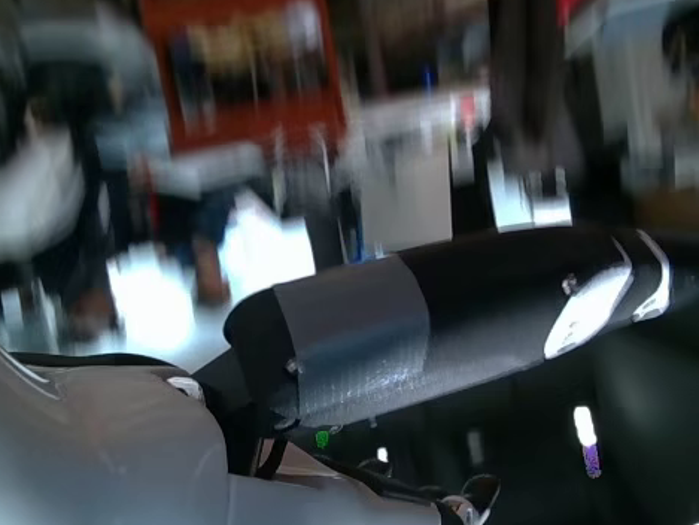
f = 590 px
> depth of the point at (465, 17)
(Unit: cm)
~185.0 centimetres
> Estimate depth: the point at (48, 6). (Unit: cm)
~161.8 centimetres
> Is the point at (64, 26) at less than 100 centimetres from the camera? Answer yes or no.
no
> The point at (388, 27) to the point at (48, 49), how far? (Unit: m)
~0.968 metres
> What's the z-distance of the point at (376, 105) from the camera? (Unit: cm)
~190.1 centimetres
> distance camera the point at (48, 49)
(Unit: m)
~1.664 metres
